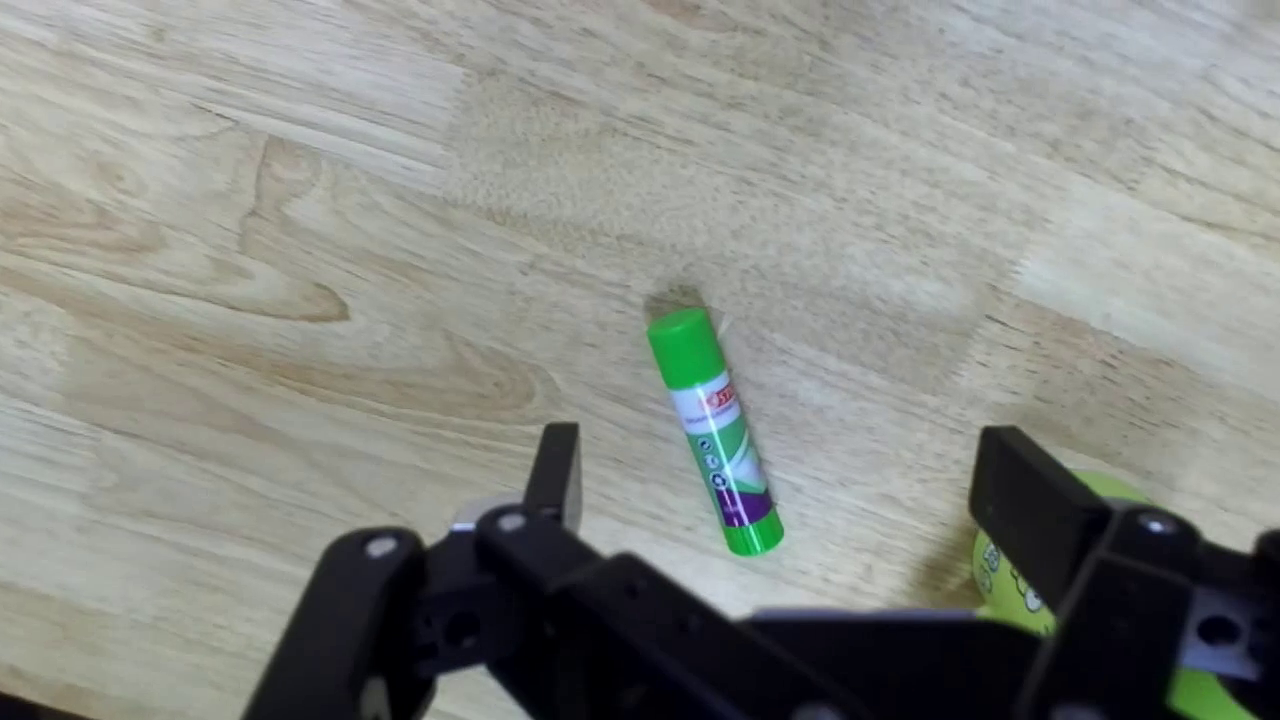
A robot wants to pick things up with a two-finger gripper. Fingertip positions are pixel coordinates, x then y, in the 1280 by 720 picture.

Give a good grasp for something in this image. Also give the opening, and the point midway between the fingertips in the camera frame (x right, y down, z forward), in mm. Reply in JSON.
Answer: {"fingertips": [[666, 441], [768, 407]], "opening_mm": 46, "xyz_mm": [31, 26, 314]}

